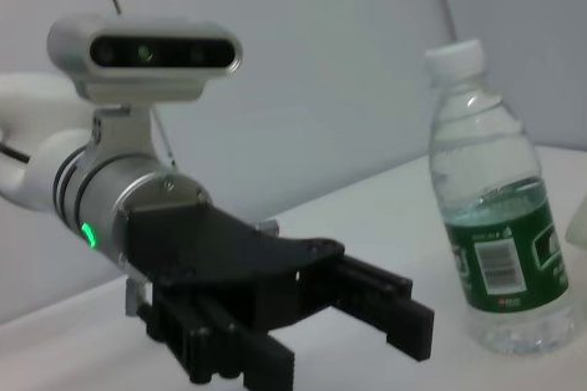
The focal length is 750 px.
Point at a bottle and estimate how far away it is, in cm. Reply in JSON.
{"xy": [497, 214], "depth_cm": 40.5}
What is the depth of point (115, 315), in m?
0.676
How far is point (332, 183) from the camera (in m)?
0.878
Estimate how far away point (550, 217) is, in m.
0.419
